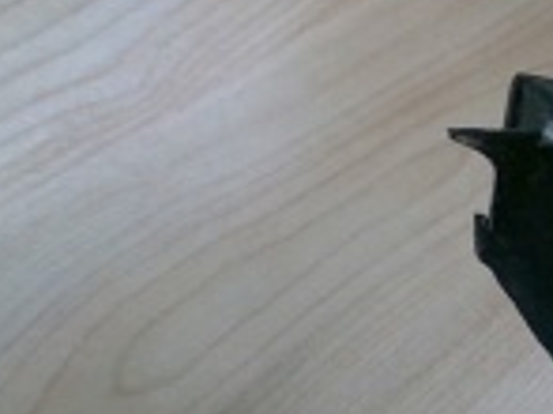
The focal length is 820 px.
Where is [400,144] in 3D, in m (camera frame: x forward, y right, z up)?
(0.202, 0.029, 0.015)

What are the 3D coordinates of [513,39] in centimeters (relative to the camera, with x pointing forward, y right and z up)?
(22.7, 6.3, 4.5)

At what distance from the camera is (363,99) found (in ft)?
0.675

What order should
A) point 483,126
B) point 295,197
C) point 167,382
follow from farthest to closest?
point 483,126, point 295,197, point 167,382

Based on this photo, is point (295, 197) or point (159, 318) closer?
point (159, 318)

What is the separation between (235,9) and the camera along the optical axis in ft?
0.689

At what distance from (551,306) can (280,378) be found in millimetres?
77

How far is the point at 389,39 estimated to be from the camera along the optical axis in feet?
0.712

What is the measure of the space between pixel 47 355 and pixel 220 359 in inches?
1.35

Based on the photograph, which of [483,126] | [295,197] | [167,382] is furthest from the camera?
[483,126]

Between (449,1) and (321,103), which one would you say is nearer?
(321,103)

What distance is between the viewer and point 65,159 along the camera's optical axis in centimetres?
17.8

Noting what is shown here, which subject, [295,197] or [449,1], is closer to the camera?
[295,197]

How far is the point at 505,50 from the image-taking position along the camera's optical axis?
0.224 metres

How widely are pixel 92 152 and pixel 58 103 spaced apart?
0.015 m

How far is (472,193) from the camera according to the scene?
20.0 cm

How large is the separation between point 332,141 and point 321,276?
0.035 meters

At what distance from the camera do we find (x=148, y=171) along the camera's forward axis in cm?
18.2

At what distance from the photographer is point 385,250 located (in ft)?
0.613

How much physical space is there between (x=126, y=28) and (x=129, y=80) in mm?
16

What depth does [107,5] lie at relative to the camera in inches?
7.93

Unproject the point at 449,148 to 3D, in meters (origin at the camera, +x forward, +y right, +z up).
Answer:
(0.205, 0.041, 0.014)

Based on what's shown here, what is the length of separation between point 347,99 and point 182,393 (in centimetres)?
8.4
